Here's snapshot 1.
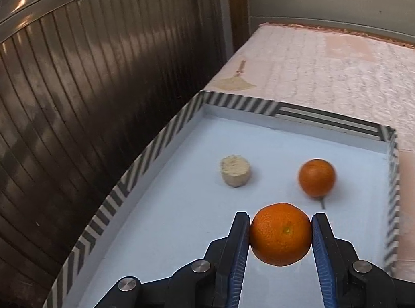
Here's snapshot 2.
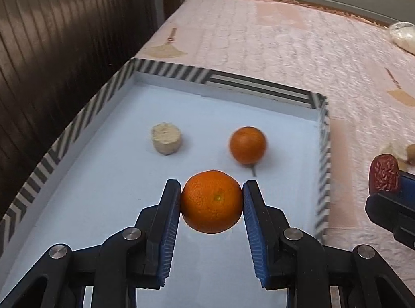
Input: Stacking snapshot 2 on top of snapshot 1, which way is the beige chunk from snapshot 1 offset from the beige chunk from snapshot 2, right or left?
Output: right
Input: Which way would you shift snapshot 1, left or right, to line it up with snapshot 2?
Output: left
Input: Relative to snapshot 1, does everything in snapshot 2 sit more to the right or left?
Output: left
